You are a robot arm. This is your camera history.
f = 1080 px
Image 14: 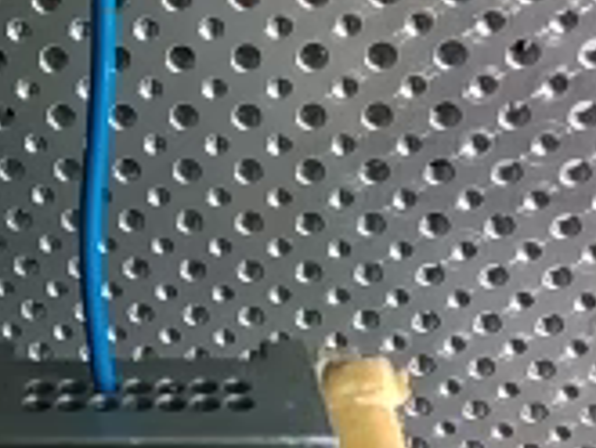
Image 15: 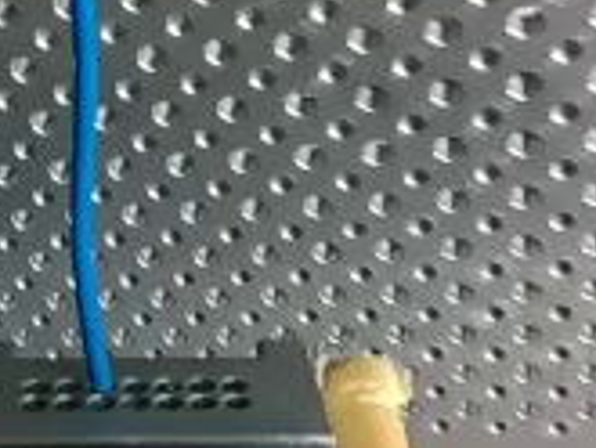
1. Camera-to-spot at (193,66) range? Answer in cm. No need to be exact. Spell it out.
Thirty-one centimetres
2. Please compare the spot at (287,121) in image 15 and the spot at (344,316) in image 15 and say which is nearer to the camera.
The spot at (287,121) in image 15
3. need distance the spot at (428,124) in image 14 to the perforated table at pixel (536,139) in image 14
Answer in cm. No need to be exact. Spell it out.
Three centimetres
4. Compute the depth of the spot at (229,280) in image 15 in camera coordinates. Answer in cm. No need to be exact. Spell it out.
Thirty-seven centimetres
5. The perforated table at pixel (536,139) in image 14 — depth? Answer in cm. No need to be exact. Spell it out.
Thirty-five centimetres
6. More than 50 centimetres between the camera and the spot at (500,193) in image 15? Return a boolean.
False
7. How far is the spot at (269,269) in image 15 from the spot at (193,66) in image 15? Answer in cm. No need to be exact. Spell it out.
Eight centimetres
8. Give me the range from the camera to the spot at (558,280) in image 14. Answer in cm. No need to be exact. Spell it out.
Thirty-eight centimetres
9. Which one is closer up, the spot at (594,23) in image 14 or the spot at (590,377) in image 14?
The spot at (594,23) in image 14
